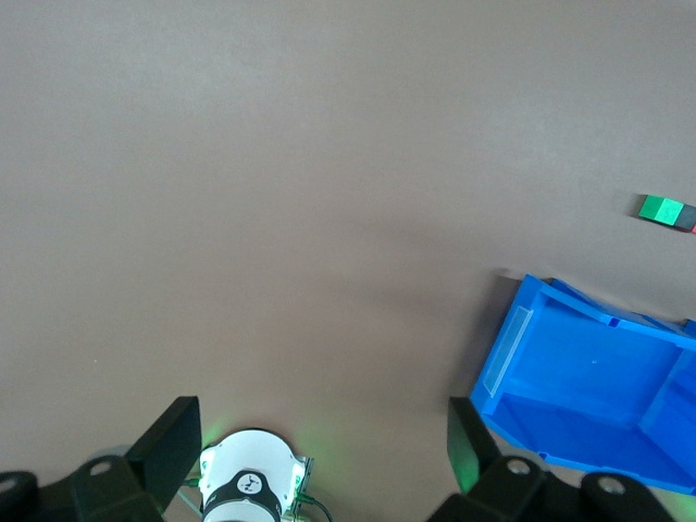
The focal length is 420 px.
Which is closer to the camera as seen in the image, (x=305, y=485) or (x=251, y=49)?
(x=251, y=49)

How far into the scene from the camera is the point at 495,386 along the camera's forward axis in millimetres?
663

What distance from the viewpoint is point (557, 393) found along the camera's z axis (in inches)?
29.59

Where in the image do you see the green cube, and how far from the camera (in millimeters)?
(660, 209), 640 millimeters

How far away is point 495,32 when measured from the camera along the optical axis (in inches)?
22.87

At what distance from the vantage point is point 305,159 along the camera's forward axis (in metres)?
0.620

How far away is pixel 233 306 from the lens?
2.230ft

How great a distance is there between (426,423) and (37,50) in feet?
2.710

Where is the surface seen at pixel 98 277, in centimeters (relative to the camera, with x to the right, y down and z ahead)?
(-39.8, 1.9, 65.8)

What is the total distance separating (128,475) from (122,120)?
0.618m

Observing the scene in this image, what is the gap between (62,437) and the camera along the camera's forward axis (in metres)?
0.738

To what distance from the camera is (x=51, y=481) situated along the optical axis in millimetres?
765

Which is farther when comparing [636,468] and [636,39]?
[636,468]

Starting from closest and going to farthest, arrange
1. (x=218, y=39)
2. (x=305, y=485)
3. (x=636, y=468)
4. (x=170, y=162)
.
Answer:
1. (x=218, y=39)
2. (x=170, y=162)
3. (x=636, y=468)
4. (x=305, y=485)

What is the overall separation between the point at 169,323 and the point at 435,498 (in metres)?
0.595

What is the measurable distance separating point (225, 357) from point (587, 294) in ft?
2.015

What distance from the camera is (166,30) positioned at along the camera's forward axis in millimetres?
565

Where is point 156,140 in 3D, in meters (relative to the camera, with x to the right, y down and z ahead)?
(-0.282, -0.180, 0.604)
